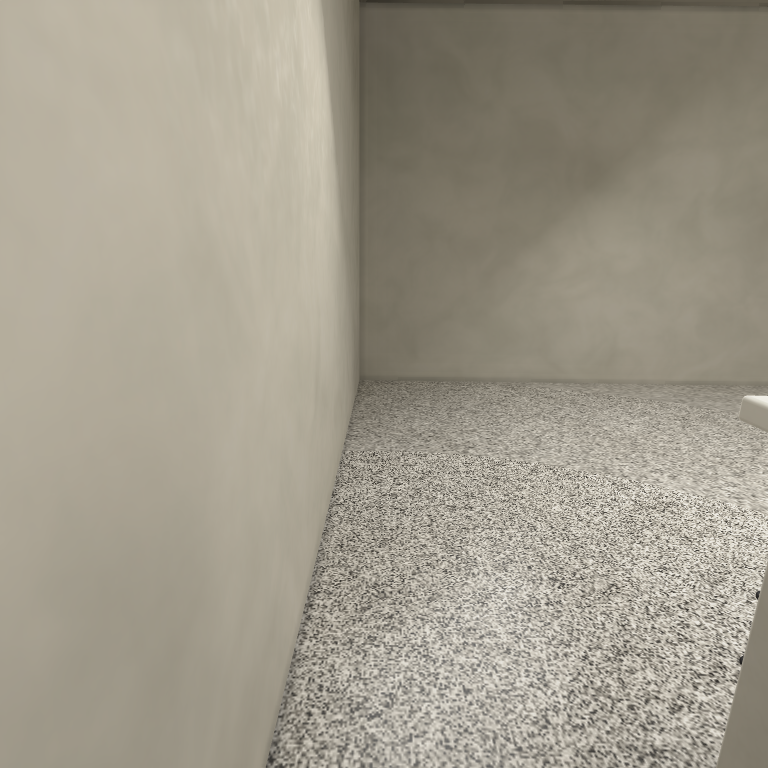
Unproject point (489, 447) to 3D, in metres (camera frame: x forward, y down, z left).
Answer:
(2.569, 0.345, -0.573)

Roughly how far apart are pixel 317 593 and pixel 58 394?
1267mm

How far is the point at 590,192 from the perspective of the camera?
3.58 m

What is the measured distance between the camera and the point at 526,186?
140.58 inches

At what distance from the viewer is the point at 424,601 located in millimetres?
1405

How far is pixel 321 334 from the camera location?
64.79 inches

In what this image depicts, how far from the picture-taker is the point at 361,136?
11.463ft

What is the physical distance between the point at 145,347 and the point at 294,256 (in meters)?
0.76

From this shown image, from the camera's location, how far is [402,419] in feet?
9.84

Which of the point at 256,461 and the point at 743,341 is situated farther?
the point at 743,341

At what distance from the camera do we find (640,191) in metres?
3.57

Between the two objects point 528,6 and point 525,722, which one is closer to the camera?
point 525,722

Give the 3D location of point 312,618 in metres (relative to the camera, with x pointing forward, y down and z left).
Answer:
(1.333, 0.661, 0.201)

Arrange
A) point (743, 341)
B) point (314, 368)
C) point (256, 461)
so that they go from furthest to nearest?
point (743, 341)
point (314, 368)
point (256, 461)

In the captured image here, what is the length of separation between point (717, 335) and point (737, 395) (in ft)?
1.71

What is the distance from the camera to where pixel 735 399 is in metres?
3.54

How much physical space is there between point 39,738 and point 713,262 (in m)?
4.55

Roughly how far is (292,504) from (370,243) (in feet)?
9.43

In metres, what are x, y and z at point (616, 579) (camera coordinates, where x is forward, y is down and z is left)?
(1.514, 0.626, -0.744)

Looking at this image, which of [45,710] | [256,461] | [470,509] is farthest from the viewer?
[470,509]

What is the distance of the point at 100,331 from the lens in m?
0.38

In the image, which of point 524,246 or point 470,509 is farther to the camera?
point 524,246

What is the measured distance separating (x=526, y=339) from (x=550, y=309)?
299 mm
